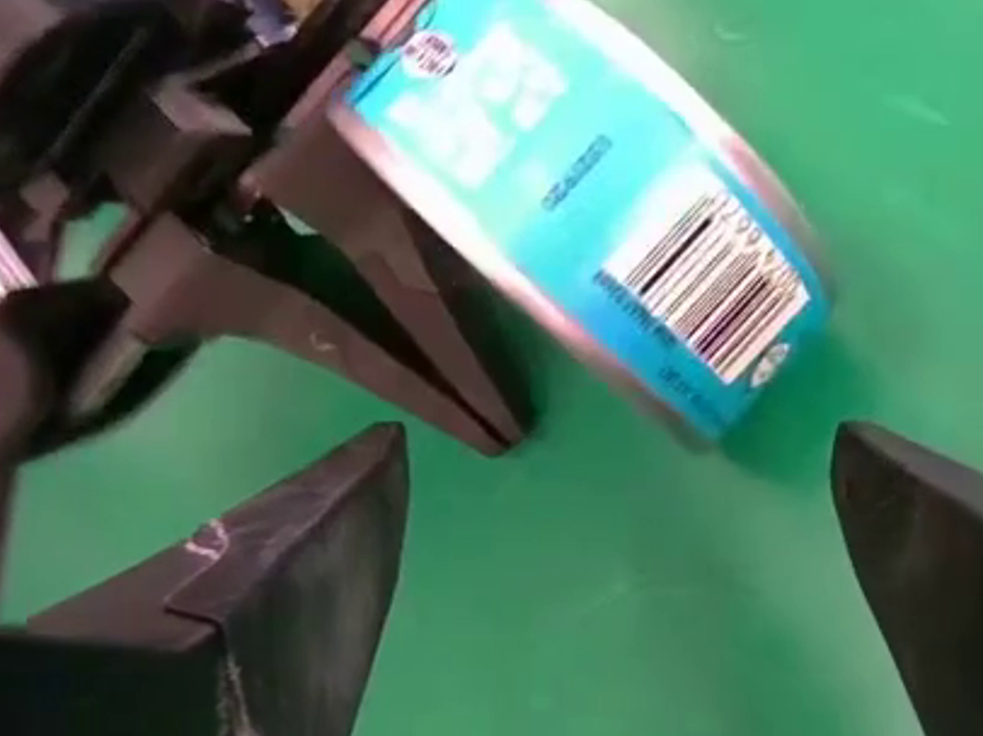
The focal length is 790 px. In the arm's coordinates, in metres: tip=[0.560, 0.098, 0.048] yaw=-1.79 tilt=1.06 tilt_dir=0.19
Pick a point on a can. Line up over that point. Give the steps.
Can: at (538, 136)
Where the gripper would land: (765, 541)
Gap right in the picture ≈ -0.001 m
Gap up in the picture ≈ 0.043 m
Picture right, in the arm's axes = (cos(yaw), sin(yaw)) = (cos(-1.79), sin(-1.79)) = (-0.217, -0.976)
Picture up, in the arm's axes = (-sin(yaw), cos(yaw)) = (0.976, -0.217)
Move = gap right * picture right + gap up * picture up = -0.001 * (-0.217, -0.976) + 0.043 * (0.976, -0.217) = (0.042, -0.008) m
Goal = tip + move = (0.560, 0.098) + (0.042, -0.008) = (0.602, 0.090) m
Distance to move = sqrt(0.042^2 + (-0.008)^2) = 0.043 m
Lined up to begin with (within 0.02 m)? 0.043 >= 0.02, so no
